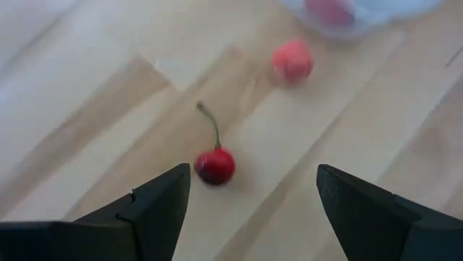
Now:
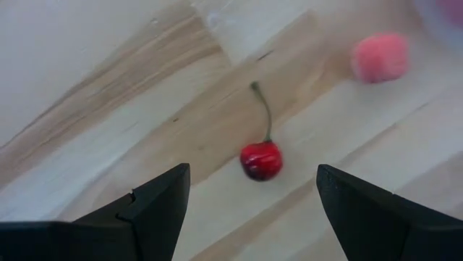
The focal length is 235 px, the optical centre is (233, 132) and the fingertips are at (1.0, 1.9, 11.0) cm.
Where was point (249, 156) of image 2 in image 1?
[203, 162]
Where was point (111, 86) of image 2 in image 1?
[83, 125]
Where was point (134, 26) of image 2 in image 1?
[100, 78]
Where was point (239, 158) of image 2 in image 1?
[194, 167]
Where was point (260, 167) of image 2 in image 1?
[215, 171]
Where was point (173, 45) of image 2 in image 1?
[131, 87]
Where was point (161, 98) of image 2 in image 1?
[124, 129]
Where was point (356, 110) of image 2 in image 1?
[295, 110]
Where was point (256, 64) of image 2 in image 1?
[199, 88]
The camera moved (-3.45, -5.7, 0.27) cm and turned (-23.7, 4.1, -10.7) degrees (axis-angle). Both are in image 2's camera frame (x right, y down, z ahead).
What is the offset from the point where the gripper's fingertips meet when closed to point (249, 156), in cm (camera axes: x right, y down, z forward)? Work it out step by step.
In image 1: (203, 162)
Lens distortion: small
Without the rotation = (203, 162) rotated by (23.7, -4.1, 10.7) degrees = (188, 55)
Shift in y = 55 - 156 = -101 px
Pixels from centre = 55 - 132 = -77 px
Depth = (focal length * move down - pixels from centre * move ahead) / shift = (235 * (-5.7) - (-77) * 0.27) / (-101) = (-1339.5 - (-20.79)) / (-101) = -1318.71 / (-101) = 13.1 cm
Right of the camera = (x - centre x) * depth / focal length = (249 - 233) * 13.1 / 235 = 0.9 cm
Down from the camera = (y - centre y) * depth / focal length = (156 - 132) * 13.1 / 235 = 1.3 cm
Offset = (right, down, depth) - fingertips = (0.9, 1.3, 13.1) - (1.0, 1.9, 11.0) = (-0.1, -0.6, 2.1) cm
If I closed now, would that point be between the fingertips? no
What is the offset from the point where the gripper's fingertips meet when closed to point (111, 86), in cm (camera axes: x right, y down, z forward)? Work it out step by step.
In image 1: (83, 125)
Lens distortion: small
Without the rotation = (83, 125) rotated by (23.7, -4.1, 10.7) degrees = (49, -20)
Shift in y = -20 - 86 = -106 px
Pixels from centre = -20 - 132 = -152 px
Depth = (focal length * move down - pixels from centre * move ahead) / shift = (235 * (-5.7) - (-152) * 0.27) / (-106) = (-1339.5 - (-41.04)) / (-106) = -1298.46 / (-106) = 12.2 cm
Right of the camera = (x - centre x) * depth / focal length = (111 - 233) * 12.2 / 235 = -6.3 cm
Down from the camera = (y - centre y) * depth / focal length = (86 - 132) * 12.2 / 235 = -2.4 cm
Offset = (right, down, depth) - fingertips = (-6.3, -2.4, 12.2) - (1.0, 1.9, 11.0) = (-7.3, -4.3, 1.2) cm
If I closed now, would that point be between the fingertips? no
